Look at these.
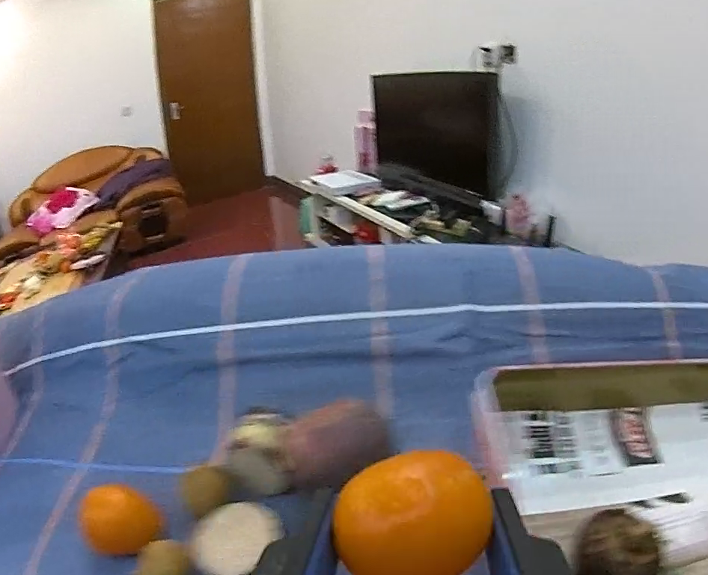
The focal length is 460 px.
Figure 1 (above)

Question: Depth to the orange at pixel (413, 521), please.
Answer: ~8.5cm

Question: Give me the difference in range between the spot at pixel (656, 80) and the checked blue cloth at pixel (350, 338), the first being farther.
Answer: ~68.3cm

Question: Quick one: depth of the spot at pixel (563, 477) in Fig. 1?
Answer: ~18.5cm

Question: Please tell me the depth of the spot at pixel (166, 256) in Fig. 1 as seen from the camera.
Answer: ~296.8cm

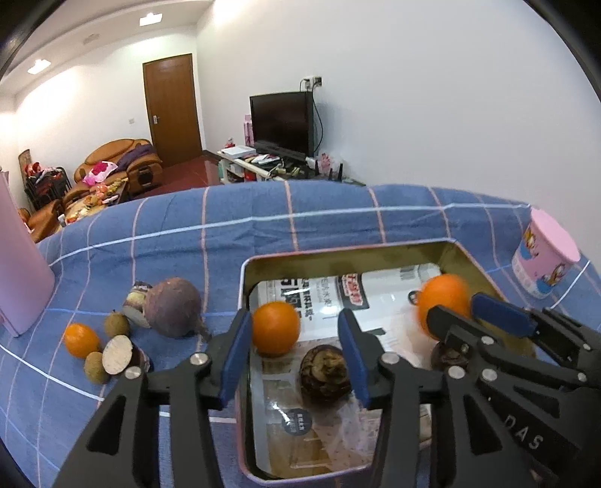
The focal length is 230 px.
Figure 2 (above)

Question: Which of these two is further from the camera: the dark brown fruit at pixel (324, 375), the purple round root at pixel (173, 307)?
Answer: The purple round root

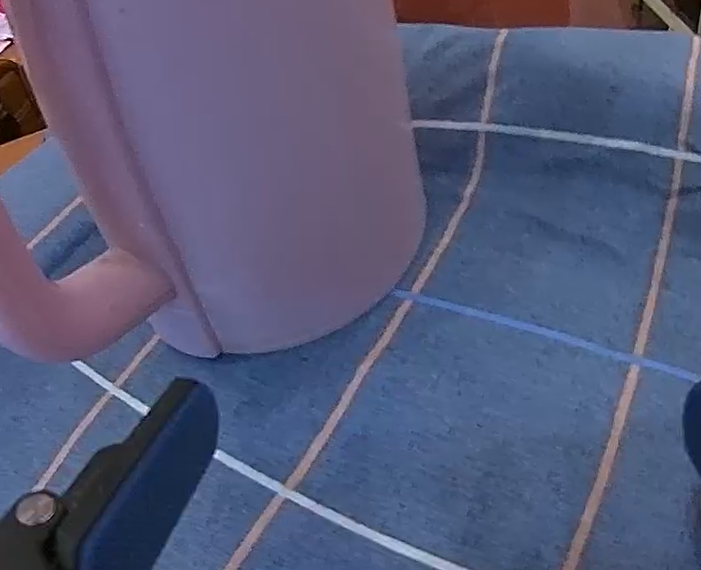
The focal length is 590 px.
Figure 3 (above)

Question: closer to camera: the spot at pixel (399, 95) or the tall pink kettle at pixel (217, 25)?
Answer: The tall pink kettle at pixel (217, 25)

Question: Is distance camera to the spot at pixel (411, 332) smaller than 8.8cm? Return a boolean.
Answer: False

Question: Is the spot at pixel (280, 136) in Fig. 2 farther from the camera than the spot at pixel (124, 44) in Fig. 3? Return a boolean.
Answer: True

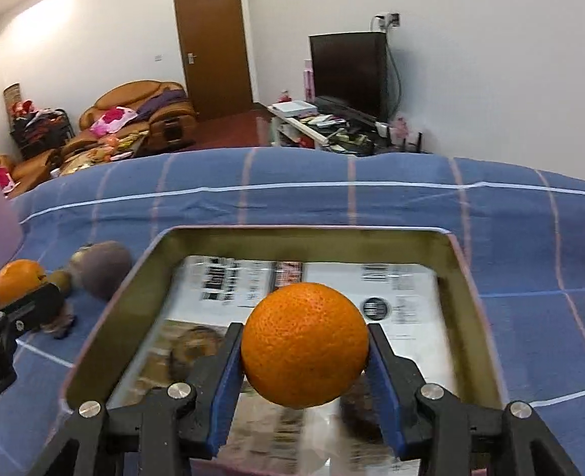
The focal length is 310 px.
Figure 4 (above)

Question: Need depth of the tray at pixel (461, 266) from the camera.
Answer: ~15.4cm

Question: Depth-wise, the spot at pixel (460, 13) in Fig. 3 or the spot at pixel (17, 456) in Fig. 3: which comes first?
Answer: The spot at pixel (17, 456) in Fig. 3

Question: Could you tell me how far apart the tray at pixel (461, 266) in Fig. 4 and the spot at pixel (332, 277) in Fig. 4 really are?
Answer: ~9.1cm

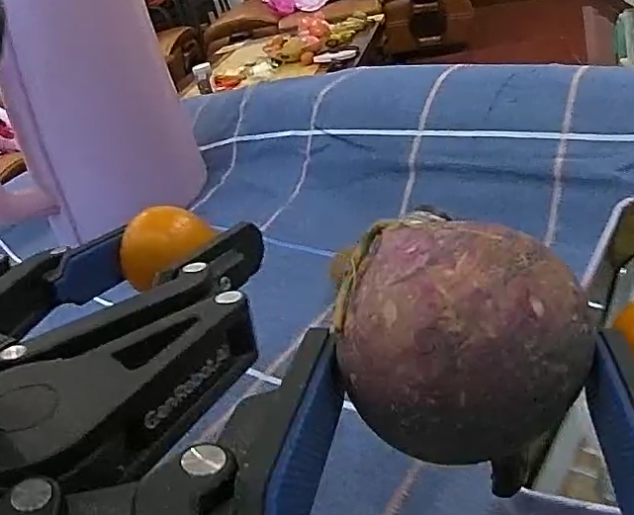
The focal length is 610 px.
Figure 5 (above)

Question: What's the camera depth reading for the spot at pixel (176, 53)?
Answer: ~333.9cm

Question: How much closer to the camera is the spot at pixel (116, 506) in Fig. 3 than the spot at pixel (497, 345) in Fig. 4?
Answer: 7.9cm

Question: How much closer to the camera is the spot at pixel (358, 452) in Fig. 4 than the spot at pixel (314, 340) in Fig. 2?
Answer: 4.5cm

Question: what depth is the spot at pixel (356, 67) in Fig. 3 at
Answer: ~17.4cm

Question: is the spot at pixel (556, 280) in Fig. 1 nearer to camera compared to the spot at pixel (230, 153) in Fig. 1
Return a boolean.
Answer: True

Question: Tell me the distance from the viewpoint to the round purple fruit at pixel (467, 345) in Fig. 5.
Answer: ~9.4cm

